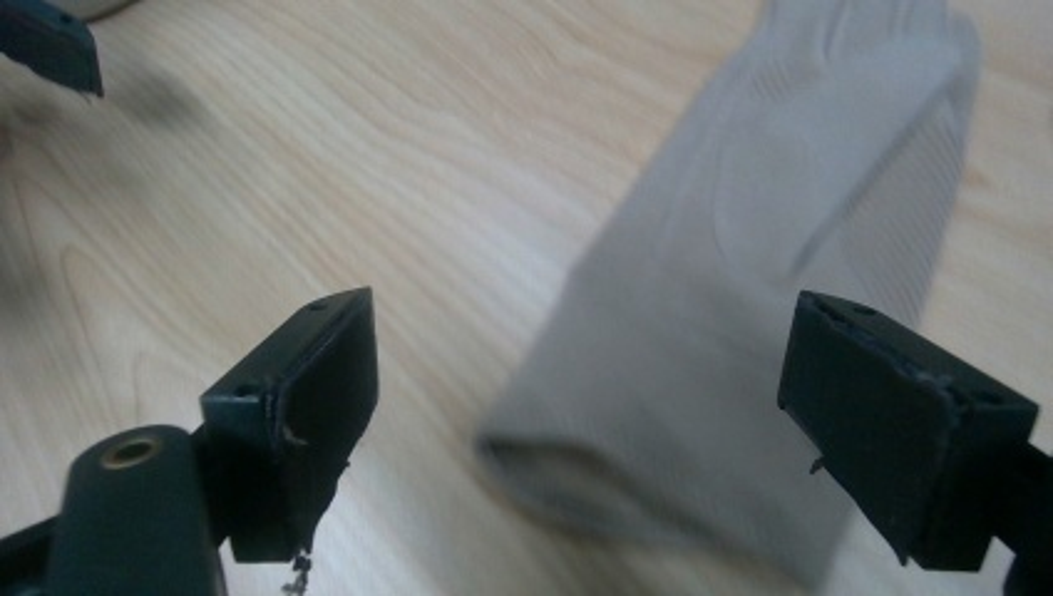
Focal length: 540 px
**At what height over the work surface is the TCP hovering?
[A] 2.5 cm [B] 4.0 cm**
B

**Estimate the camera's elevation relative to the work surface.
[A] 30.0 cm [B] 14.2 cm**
B

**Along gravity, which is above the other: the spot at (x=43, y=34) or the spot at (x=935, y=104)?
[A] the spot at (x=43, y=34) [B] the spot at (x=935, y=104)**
A

